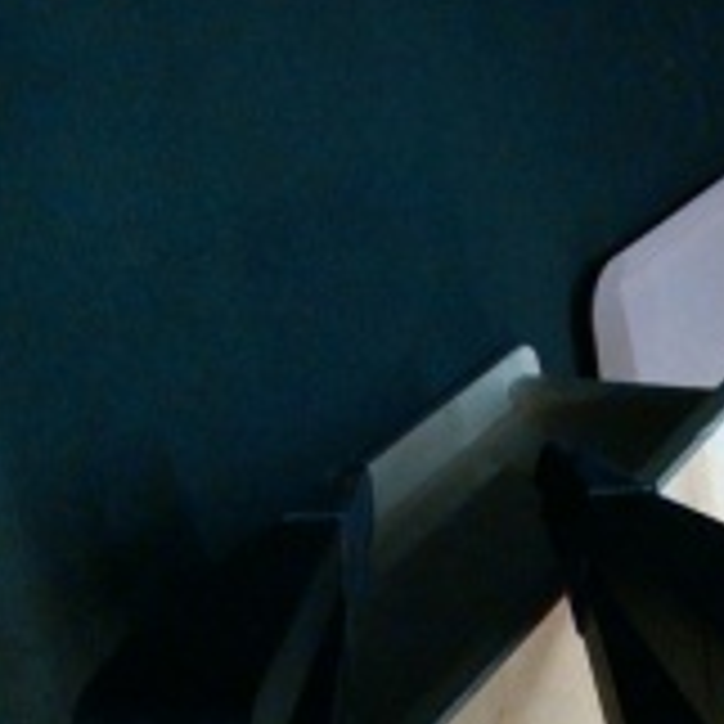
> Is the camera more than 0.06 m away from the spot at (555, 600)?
yes
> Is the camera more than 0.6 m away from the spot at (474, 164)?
no
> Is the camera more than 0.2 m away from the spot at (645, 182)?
yes
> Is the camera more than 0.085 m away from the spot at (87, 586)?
yes
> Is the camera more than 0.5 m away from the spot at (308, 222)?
no
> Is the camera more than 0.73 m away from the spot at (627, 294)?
no
